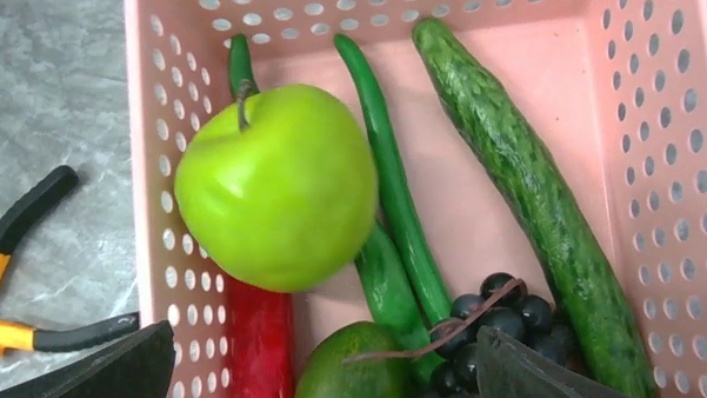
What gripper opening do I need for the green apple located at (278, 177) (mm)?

Just about 75 millimeters.

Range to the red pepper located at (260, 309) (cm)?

I'd say 23.6 centimeters.

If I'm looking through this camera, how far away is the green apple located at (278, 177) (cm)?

Roughly 17.2 centimeters from the viewpoint.

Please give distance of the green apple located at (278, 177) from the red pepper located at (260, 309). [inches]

Straight line: 3.2 inches.

